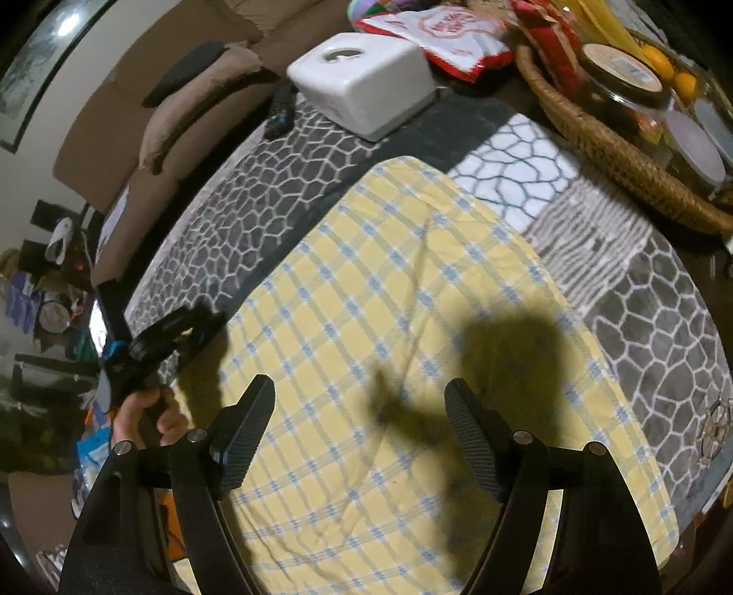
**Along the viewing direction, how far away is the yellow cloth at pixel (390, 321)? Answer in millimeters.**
230 millimeters

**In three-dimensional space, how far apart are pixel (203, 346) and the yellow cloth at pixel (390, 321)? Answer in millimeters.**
254 millimeters

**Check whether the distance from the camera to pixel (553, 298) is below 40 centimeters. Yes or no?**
Yes

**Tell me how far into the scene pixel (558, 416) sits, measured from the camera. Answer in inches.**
6.0 inches

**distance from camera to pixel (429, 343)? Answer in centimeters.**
21.2 centimeters

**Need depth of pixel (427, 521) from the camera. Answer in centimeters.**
17.2 centimeters

